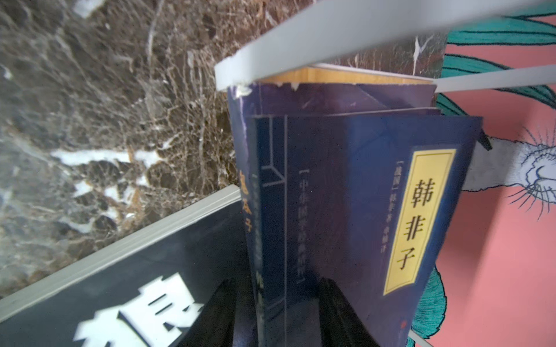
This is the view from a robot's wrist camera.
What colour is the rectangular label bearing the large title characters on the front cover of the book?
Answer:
Yellow
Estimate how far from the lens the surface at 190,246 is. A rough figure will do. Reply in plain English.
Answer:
About 104 mm.
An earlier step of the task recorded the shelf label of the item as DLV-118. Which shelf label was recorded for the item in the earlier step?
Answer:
DLV-118
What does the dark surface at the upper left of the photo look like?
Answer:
It is a brown and grey stone-like surface with white veins, resembling marble.
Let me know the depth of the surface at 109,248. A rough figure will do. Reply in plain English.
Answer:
The surface at 109,248 sits about 97 mm away.
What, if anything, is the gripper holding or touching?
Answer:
The white gripper jaws are around the upper end of dark blue books.
